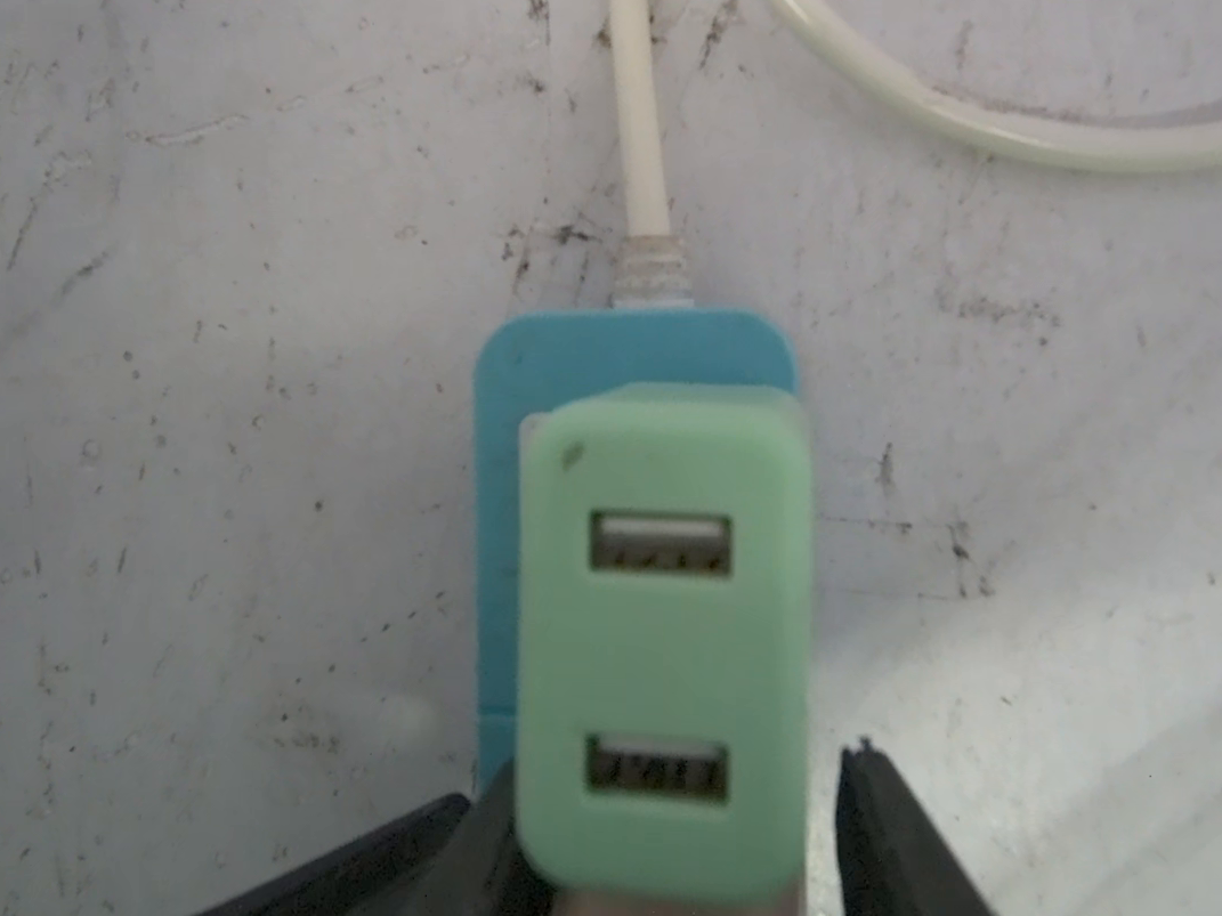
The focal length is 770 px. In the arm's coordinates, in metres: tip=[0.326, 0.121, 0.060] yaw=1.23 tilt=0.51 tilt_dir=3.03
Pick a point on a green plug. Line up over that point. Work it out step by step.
Green plug: pixel (665, 503)
Going straight down, the gripper lands at: (676, 795)
Offset right in the image ≈ 0.002 m
Offset up in the image ≈ 0.038 m
Image right, in the arm's axes = (cos(yaw), sin(yaw)) = (cos(1.23), sin(1.23)) = (0.334, 0.942)
Image up, in the arm's axes = (-sin(yaw), cos(yaw)) = (-0.942, 0.334)
Move = offset right * image right + offset up * image up = 0.002 * (0.334, 0.942) + 0.038 * (-0.942, 0.334) = (-0.035, 0.015) m
Goal = tip + move = (0.326, 0.121) + (-0.035, 0.015) = (0.291, 0.136) m
Length of the move = sqrt((-0.035)^2 + 0.015^2) = 0.038 m
Lined up to begin with (within 0.02 m)? 0.038 >= 0.02, so no
